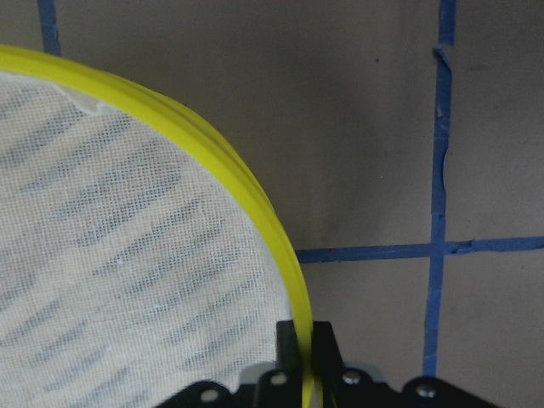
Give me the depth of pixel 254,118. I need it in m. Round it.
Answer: 0.25 m.
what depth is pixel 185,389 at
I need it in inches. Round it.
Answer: 4 in.
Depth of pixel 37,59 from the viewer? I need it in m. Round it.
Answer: 0.11 m.
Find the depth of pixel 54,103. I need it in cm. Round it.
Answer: 14 cm.
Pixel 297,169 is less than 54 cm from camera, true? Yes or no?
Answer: Yes.
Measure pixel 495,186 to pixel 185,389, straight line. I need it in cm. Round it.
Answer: 24 cm.
